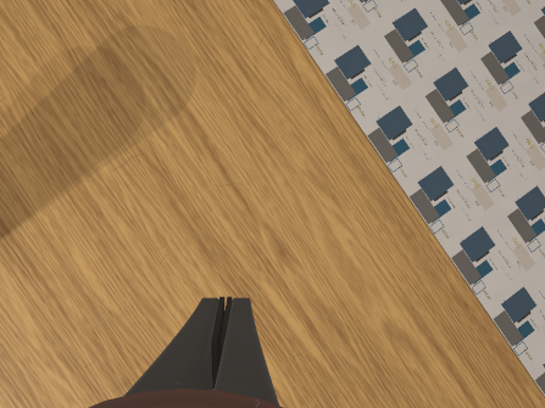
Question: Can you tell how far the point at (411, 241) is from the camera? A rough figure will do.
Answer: 37 cm.

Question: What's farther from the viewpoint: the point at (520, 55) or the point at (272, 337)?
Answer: The point at (520, 55).

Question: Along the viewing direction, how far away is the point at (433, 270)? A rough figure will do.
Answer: 37 cm.

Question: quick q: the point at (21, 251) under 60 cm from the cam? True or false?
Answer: True.

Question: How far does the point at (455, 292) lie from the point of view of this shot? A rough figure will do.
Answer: 37 cm.

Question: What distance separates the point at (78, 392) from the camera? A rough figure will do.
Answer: 33 cm.

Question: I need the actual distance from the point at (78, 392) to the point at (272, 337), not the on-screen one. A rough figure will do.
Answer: 14 cm.

